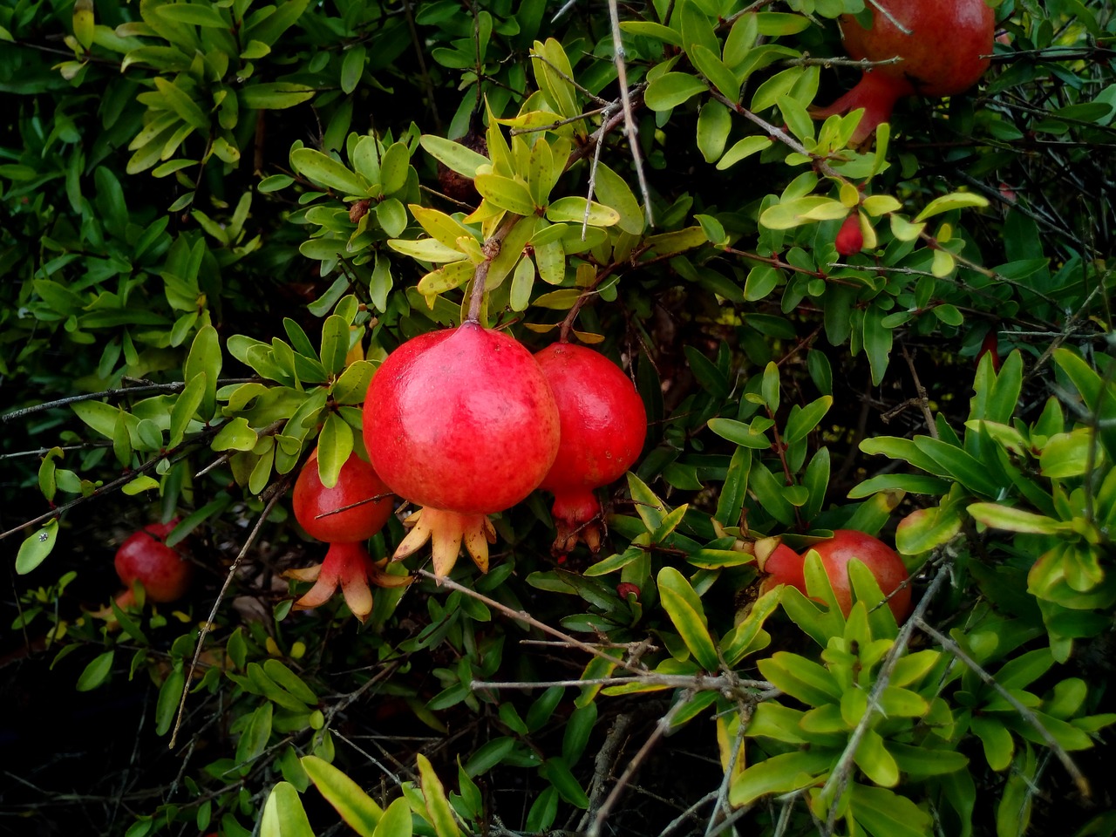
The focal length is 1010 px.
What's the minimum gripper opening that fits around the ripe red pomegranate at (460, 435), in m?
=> 0.06 m.
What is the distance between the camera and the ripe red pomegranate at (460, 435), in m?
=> 0.24 m.
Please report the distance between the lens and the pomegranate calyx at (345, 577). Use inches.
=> 13 in.
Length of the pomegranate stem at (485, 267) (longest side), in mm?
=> 31 mm.
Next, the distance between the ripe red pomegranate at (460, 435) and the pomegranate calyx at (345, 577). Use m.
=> 0.11 m.
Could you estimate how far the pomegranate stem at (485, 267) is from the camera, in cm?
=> 27 cm.
